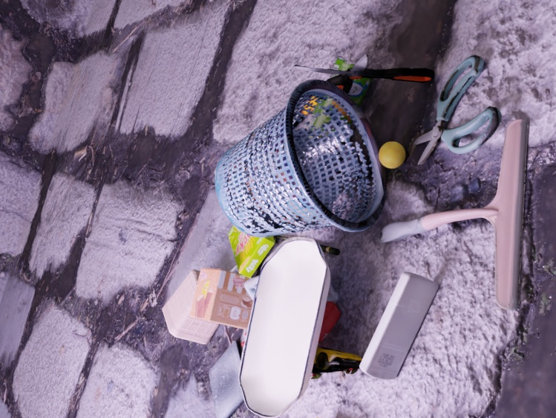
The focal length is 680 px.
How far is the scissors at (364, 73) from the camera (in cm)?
99.5
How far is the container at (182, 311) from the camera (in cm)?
132.9
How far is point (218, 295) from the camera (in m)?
1.207
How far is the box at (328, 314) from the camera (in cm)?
109.5
